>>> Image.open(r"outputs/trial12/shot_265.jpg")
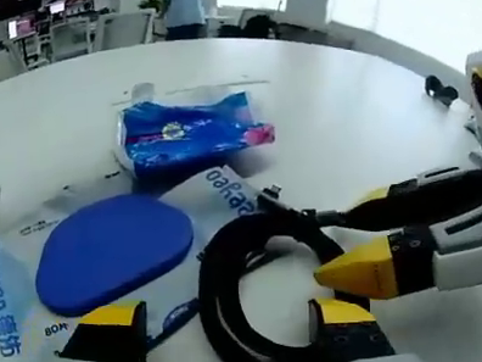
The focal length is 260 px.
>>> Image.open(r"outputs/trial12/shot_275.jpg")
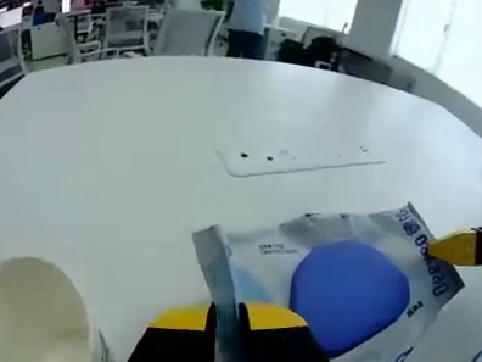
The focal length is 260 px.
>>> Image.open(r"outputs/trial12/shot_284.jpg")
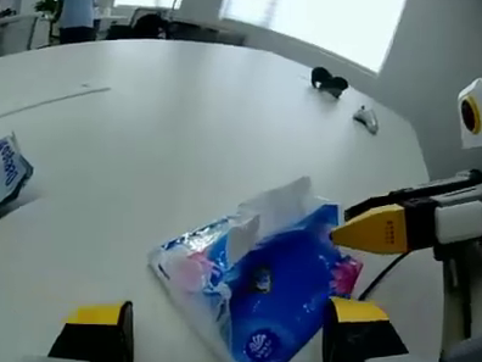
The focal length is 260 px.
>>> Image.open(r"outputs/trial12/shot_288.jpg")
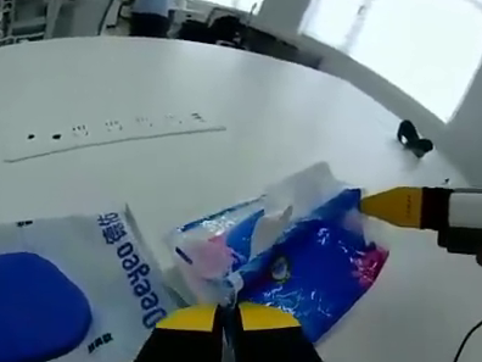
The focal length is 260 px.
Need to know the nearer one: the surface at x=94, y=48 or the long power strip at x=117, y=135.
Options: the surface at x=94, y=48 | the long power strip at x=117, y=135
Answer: the long power strip at x=117, y=135
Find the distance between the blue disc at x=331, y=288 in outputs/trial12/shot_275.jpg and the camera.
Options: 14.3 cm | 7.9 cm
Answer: 14.3 cm
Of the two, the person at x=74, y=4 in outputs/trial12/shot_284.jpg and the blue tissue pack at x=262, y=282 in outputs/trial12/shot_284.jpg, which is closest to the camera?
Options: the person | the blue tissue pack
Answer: the blue tissue pack
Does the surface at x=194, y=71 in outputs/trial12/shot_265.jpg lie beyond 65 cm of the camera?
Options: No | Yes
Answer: No
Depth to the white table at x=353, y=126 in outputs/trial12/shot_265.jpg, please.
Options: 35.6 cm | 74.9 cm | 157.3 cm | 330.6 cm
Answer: 35.6 cm
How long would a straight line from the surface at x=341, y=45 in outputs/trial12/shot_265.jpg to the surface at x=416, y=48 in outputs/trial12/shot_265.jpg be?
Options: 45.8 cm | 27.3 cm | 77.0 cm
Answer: 77.0 cm
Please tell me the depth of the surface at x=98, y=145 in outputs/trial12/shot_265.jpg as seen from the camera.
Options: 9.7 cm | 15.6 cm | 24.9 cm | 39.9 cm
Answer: 24.9 cm
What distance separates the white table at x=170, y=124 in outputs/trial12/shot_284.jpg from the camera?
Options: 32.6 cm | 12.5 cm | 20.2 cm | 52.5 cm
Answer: 32.6 cm
